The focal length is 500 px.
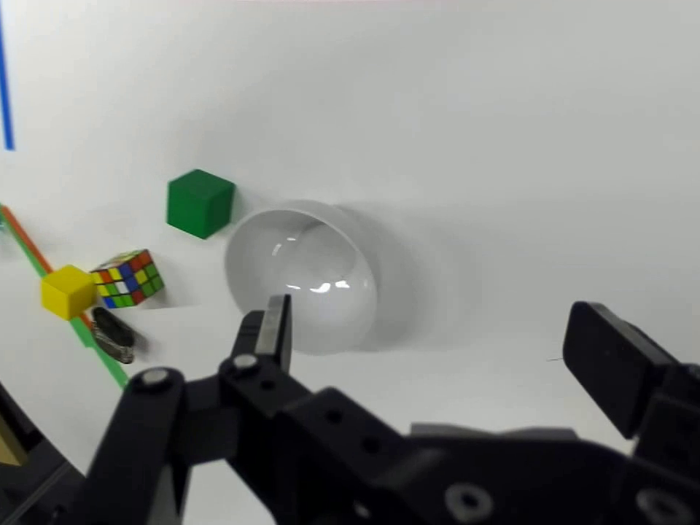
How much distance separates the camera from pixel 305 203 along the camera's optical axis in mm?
480

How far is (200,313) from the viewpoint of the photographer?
25.03 inches

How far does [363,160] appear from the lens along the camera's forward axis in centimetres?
46.9

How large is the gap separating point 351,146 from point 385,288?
0.502ft

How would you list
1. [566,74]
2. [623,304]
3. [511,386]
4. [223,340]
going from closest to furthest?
[566,74]
[623,304]
[511,386]
[223,340]

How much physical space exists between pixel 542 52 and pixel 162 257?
46.5 cm

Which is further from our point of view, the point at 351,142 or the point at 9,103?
the point at 9,103

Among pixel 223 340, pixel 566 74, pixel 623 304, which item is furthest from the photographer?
pixel 223 340

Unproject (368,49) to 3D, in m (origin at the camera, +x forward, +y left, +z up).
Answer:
(0.422, -0.015, 0.179)

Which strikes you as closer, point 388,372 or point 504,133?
point 504,133

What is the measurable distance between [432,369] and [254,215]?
0.845 ft

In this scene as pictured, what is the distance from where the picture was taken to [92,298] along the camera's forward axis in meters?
0.686

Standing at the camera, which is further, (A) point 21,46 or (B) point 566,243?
(A) point 21,46

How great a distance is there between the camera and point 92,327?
0.701m

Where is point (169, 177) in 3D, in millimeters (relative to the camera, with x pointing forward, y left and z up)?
(548, 203, 96)

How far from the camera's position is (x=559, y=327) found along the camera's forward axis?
48.5cm

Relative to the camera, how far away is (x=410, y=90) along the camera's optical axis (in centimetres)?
42.7

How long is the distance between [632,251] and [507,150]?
0.133 meters

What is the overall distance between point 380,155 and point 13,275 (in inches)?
24.45

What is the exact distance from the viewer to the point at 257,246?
533mm

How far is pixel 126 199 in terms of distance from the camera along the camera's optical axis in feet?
1.917

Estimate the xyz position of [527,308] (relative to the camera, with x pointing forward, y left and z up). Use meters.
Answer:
(0.488, -0.167, -0.044)

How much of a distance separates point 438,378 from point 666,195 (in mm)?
279
